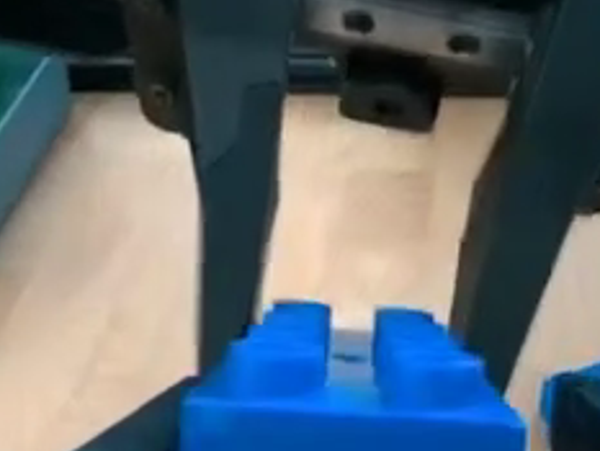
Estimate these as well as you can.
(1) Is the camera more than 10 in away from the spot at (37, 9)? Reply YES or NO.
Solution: NO
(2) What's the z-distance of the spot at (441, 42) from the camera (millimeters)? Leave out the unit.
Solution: 165
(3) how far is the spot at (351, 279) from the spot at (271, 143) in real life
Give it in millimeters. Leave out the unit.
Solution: 251
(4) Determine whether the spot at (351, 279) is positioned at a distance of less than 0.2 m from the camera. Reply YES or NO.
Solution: NO
